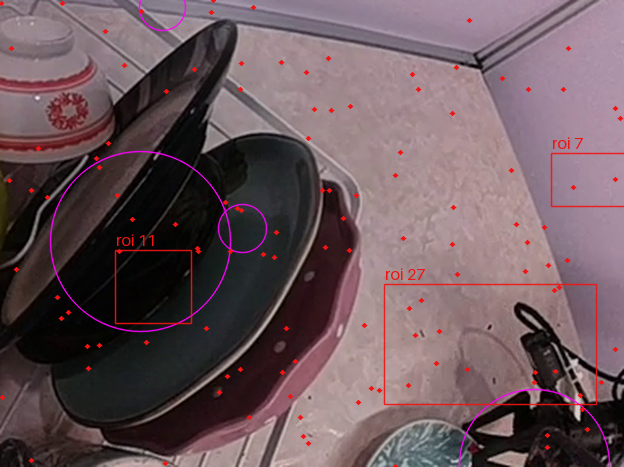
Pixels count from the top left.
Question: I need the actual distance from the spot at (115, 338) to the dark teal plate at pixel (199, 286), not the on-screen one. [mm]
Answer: ~51 mm

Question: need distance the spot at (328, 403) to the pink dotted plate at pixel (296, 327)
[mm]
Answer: About 248 mm apart.

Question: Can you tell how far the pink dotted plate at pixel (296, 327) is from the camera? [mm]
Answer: It's about 255 mm away.

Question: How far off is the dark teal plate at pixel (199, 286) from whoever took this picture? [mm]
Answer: It's roughly 266 mm from the lens.

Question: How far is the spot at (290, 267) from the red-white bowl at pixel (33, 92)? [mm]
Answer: They're about 173 mm apart.

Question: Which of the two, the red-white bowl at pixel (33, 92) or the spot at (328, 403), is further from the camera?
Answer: My answer is the spot at (328, 403).

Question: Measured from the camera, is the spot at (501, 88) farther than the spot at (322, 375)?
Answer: yes

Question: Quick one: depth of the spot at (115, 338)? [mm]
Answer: It's roughly 268 mm from the lens.

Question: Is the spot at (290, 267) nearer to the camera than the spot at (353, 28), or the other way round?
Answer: The spot at (290, 267), by the look of it.

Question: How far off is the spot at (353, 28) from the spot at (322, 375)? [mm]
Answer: I get 453 mm.

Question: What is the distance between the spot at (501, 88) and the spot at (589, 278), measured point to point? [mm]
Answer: Just about 363 mm.

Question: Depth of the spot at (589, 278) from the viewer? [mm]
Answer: 872 mm or so.

